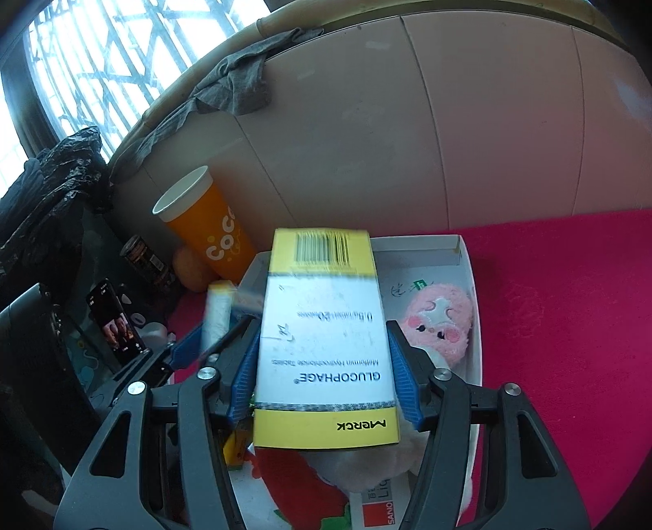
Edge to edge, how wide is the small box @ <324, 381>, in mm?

approx. 53 mm

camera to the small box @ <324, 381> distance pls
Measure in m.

approx. 0.089 m

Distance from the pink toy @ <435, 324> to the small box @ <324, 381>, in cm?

approx. 11.5 cm

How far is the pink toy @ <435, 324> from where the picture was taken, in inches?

approx. 6.7 in

